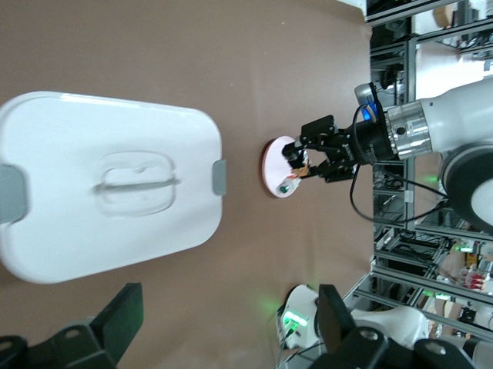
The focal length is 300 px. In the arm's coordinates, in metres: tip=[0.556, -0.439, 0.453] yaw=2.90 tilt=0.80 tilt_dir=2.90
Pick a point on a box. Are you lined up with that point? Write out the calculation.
Box: pixel (108, 192)
Where the gripper would land if lowered straight down: (68, 225)
Offset right in the image ≈ 0.052 m
Offset up in the image ≈ 0.037 m
Image right, in the arm's axes = (cos(yaw), sin(yaw)) = (cos(2.90), sin(2.90)) = (-0.971, 0.239)
Image up, in the arm's axes = (-sin(yaw), cos(yaw)) = (-0.239, -0.971)
Move = offset right · image right + offset up · image up = 0.052 · (-0.971, 0.239) + 0.037 · (-0.239, -0.971) = (-0.059, -0.023) m
Goal = tip + move = (0.556, -0.439) + (-0.059, -0.023) = (0.497, -0.462) m
Distance to move = √((-0.059)² + (-0.023)²) = 0.063 m
Lined up (within 0.02 m)? 0.063 ≥ 0.02, so no
